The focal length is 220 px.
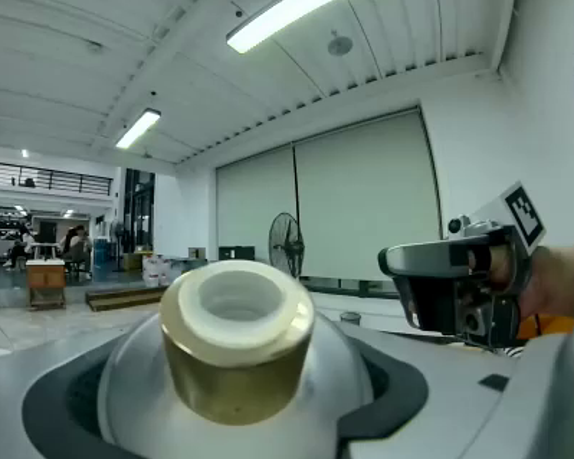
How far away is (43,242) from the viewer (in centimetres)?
277.4

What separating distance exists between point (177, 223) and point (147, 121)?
286.5 cm

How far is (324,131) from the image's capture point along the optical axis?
296.8 centimetres

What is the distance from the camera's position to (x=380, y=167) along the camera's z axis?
8.755 feet

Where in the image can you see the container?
(238, 340)

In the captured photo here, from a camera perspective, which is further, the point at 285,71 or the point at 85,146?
the point at 85,146

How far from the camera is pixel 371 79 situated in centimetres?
231.5

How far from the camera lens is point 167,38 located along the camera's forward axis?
126.8 centimetres

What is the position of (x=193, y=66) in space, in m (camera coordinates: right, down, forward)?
(-0.876, -1.685, 1.750)

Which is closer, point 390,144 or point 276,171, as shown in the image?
point 390,144

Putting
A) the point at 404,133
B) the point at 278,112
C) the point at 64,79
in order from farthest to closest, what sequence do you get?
the point at 278,112 → the point at 404,133 → the point at 64,79

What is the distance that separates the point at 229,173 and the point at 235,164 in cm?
21.2

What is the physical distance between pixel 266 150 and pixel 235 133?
0.614 m

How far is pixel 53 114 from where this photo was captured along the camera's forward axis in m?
1.673

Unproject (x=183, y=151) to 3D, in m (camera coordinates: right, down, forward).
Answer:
(-2.028, -1.578, 3.861)

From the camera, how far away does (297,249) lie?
8.005 feet

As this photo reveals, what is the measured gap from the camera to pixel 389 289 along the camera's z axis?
2.818 m

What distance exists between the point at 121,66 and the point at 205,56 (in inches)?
35.18
